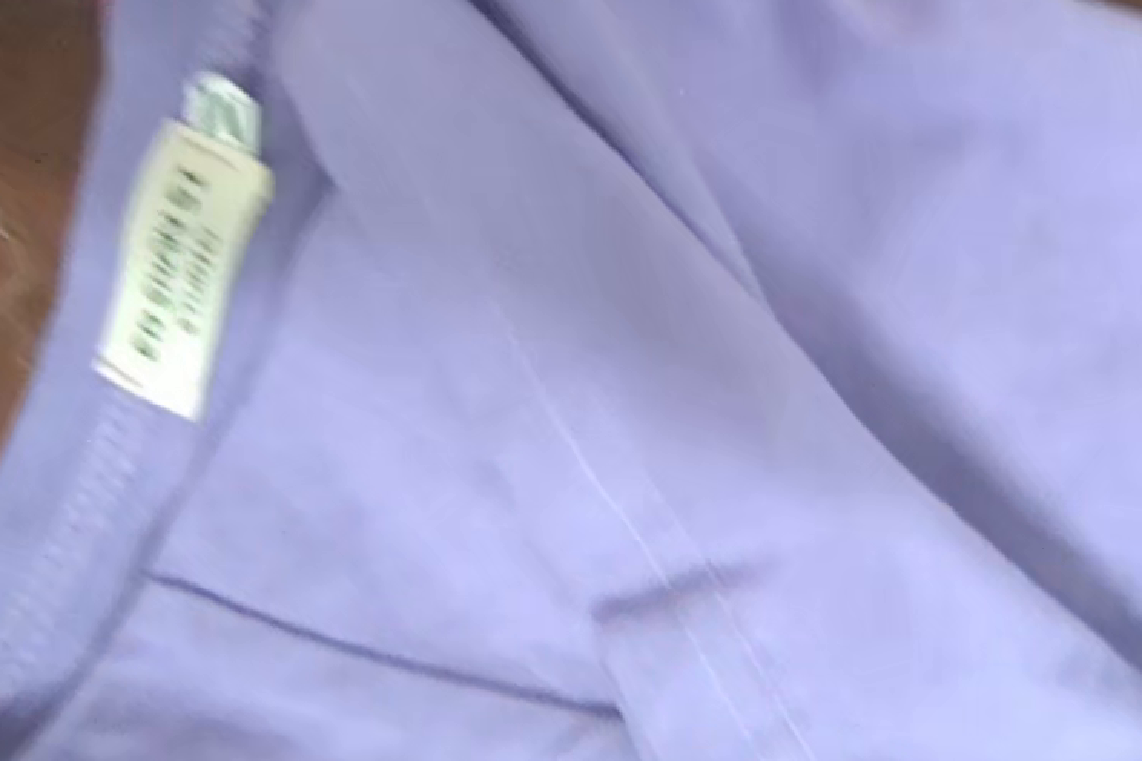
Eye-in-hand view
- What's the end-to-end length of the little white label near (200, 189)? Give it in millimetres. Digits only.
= 40
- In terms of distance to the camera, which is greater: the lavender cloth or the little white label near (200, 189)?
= lavender cloth
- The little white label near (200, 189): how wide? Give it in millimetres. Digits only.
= 17
